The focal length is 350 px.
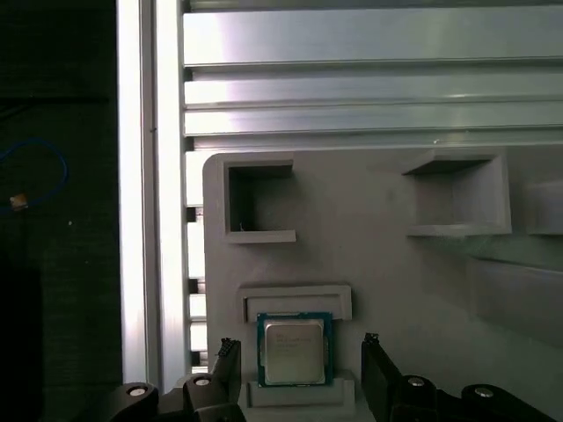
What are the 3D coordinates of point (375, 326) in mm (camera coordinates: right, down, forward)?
(50, 60, 186)

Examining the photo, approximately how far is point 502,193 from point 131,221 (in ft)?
0.61

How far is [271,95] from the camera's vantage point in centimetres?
19.8

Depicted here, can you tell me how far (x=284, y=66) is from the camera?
199mm

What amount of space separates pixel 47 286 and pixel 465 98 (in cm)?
120.2

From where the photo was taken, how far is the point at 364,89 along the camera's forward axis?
0.650ft

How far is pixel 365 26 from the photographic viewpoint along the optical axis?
19.8cm

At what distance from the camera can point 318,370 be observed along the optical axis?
171mm

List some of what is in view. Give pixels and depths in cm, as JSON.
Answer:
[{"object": "cpu", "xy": [295, 349], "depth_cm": 17.1}, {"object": "grey fixture plate", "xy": [386, 264], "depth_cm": 18.7}]

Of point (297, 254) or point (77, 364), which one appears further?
point (77, 364)

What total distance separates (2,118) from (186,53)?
1.08 m

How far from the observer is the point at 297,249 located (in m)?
0.19

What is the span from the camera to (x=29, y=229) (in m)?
1.05

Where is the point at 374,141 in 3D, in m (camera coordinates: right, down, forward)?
(0.053, -0.042, 0.199)

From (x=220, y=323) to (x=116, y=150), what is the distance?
3.359 ft

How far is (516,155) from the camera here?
190 millimetres

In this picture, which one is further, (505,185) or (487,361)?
(487,361)
